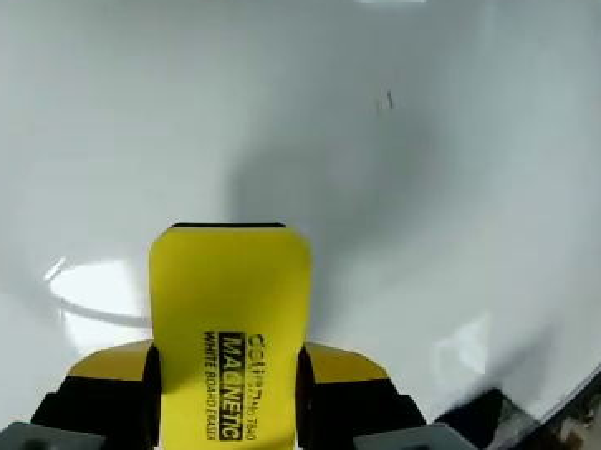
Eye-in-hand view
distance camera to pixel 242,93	167 millimeters.
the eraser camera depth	93 millimeters.
